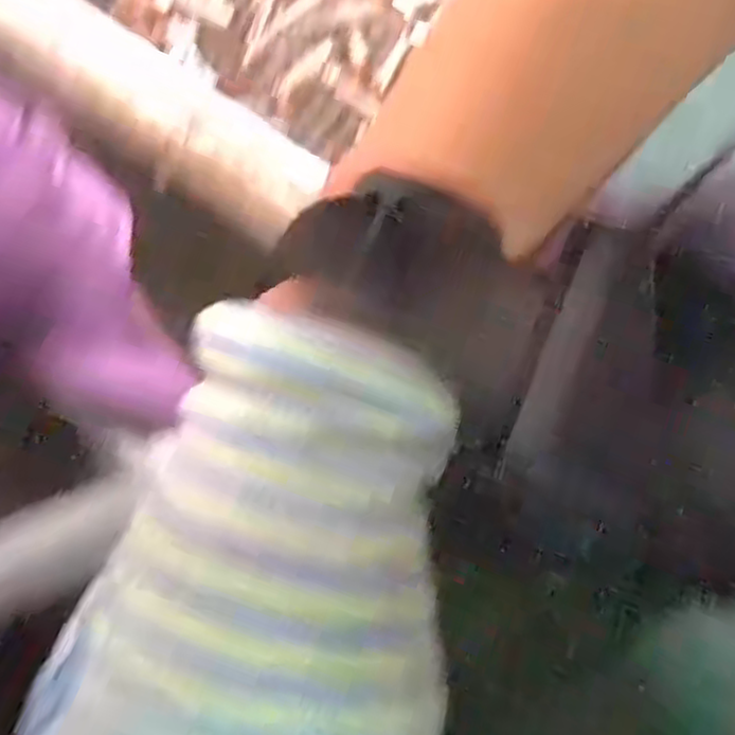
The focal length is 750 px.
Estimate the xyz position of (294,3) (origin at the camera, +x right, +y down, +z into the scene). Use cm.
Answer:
(-7.6, -38.4, 74.3)

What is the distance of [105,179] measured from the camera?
0.404 meters

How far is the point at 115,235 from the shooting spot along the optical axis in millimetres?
395

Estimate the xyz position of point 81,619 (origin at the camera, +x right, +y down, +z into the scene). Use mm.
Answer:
(-54, 46, 154)

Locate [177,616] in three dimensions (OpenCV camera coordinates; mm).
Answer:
(-37, 47, 160)

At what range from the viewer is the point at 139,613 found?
15.8 cm

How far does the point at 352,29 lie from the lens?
759mm

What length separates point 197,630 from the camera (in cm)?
16.0

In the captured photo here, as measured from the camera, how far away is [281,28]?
754 mm

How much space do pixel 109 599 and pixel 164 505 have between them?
0.020 m

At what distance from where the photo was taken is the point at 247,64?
77.4cm

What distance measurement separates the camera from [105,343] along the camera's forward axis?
37.0 centimetres

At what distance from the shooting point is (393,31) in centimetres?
76.2
